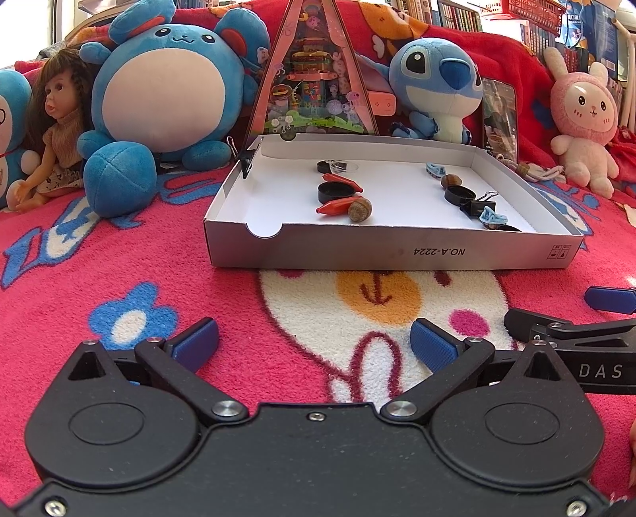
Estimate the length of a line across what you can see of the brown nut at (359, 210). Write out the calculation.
Real size ~ 2.1 cm
Edges: (350, 218), (370, 202)
Size in pixels = sqrt((370 - 350)**2 + (218 - 202)**2) = 26 px
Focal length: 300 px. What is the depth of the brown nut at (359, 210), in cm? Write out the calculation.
Distance = focal length * real size / size in pixels = 300 * 2.1 / 26 = 24.2 cm
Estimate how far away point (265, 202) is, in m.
0.26
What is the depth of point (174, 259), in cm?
19.3
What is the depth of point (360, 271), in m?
0.19
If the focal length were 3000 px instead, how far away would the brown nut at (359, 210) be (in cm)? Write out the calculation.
Distance = focal length * real size / size in pixels = 3000 * 2.1 / 26 = 242.3 cm
